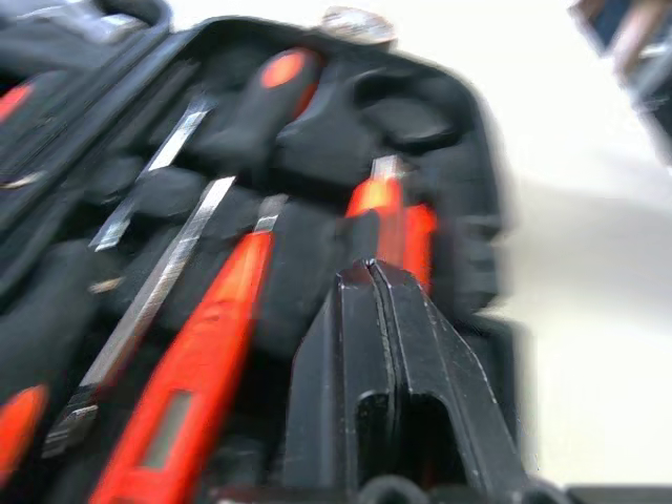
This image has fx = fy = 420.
The camera is separated from point (75, 272) by 11 cm.
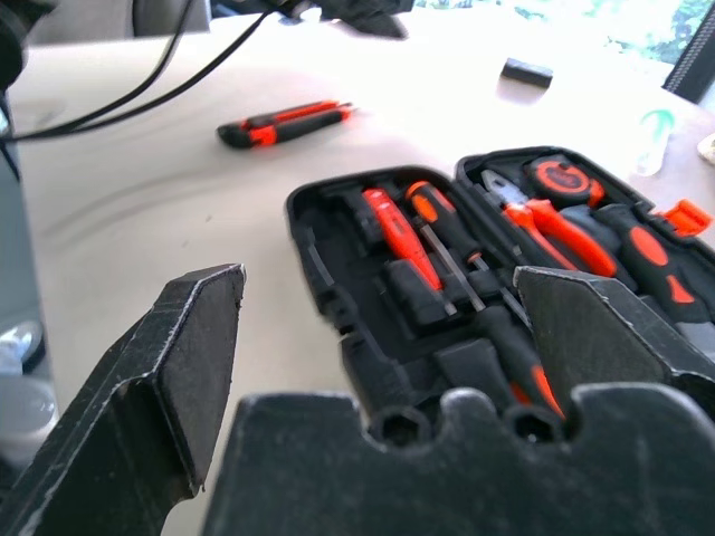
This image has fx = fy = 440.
The camera is separated from point (303, 106) by 43 cm.
